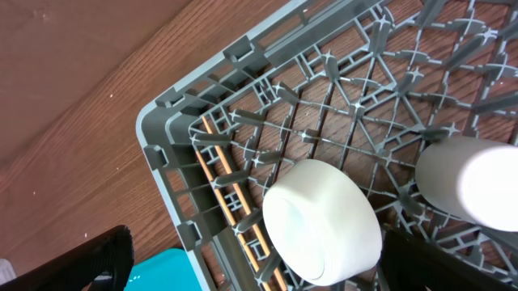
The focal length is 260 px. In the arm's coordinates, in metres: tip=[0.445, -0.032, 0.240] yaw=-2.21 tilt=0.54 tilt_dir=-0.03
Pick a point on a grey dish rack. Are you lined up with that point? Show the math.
Grey dish rack: pixel (261, 106)
Where the gripper would land: (308, 187)
Offset right in the image: about -0.077 m
Offset up in the image: about 0.086 m
Image right, in the arm's axes = (cos(yaw), sin(yaw)) = (cos(-2.21), sin(-2.21)) = (-0.597, -0.803)
Image up, in the arm's axes = (-sin(yaw), cos(yaw)) = (0.803, -0.597)
Move = offset right * image right + offset up * image up = -0.077 * (-0.597, -0.803) + 0.086 * (0.803, -0.597) = (0.115, 0.010) m
Goal = tip + move = (0.445, -0.032) + (0.115, 0.010) = (0.560, -0.022) m
Distance to move = sqrt(0.115^2 + 0.010^2) = 0.115 m
Lined up (within 0.02 m)? 0.115 >= 0.02, so no
